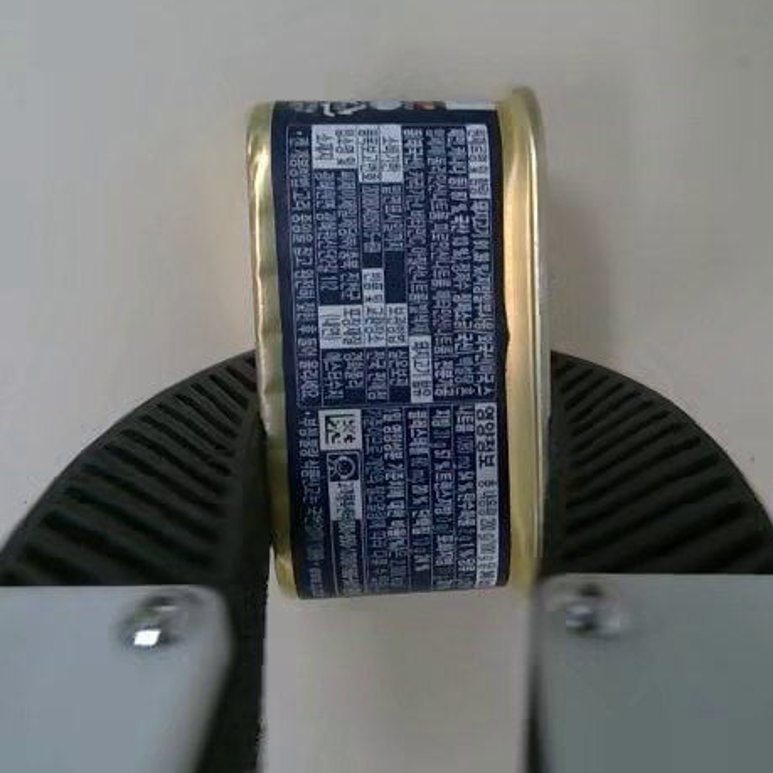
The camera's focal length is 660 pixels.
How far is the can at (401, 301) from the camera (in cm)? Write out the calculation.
Real size: about 7.7 cm
Edge pixels: (392, 102), (415, 590)
Size in pixels = sqrt((415 - 392)^2 + (590 - 102)^2) = 489 px
Depth = focal length * real size / size in pixels = 660 * 7.7 / 489 = 10.4 cm
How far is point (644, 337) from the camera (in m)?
0.18
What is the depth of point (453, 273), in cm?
10.2
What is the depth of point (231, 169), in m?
0.16
